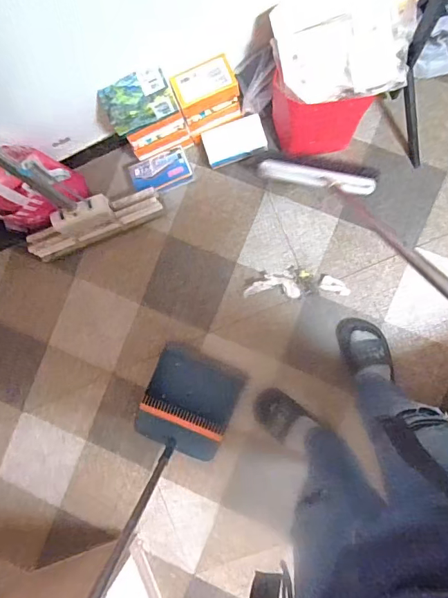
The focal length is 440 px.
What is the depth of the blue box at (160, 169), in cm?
117.2
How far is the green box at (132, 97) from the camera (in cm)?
99.3
